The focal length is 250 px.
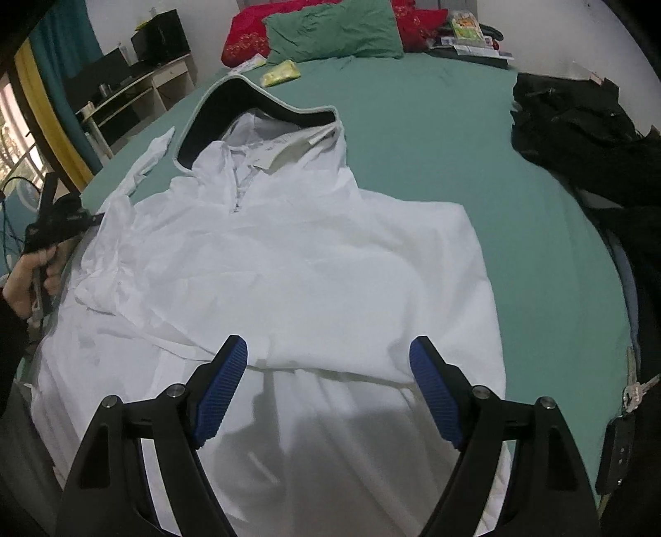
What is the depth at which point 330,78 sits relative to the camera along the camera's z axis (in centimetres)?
50.7

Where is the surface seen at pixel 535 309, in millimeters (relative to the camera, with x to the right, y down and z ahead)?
(159, 28, 143)

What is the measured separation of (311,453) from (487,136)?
41.6cm

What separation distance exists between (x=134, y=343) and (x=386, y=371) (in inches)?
8.10

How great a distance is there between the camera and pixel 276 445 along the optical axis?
0.12m

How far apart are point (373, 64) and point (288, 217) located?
2.333ft

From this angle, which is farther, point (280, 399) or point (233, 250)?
point (233, 250)

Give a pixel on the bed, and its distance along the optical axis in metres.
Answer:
(434, 124), 0.302 metres

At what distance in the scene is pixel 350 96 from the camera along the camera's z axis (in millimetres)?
403

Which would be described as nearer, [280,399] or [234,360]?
[234,360]

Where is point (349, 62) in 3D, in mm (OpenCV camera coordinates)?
(76, -692, 619)

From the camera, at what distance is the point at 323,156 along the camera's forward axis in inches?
9.70

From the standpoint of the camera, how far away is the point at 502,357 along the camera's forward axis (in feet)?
0.44

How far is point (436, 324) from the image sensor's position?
140 millimetres

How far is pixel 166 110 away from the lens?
123.4 cm

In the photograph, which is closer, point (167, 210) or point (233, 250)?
point (233, 250)

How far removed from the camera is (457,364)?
124mm

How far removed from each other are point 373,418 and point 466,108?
0.48 metres
